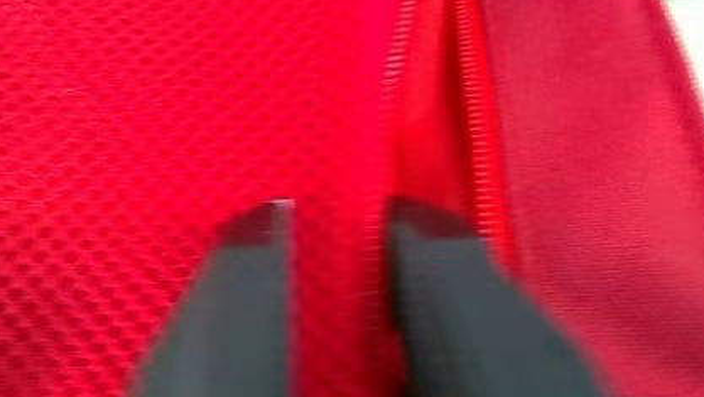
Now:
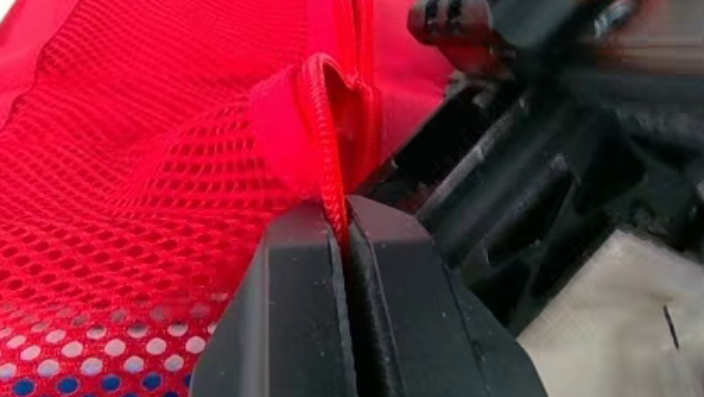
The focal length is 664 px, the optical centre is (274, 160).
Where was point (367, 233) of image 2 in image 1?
on the gripper
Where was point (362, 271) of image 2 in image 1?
on the gripper
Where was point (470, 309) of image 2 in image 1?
on the gripper
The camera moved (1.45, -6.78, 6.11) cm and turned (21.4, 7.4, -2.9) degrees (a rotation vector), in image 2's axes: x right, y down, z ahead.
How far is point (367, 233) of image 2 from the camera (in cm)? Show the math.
Match in image 1: it moves with the camera, so can't triangulate
Depth ~ 7.7 cm
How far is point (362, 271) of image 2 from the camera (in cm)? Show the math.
Match in image 1: it moves with the camera, so can't triangulate
Depth ~ 7.2 cm
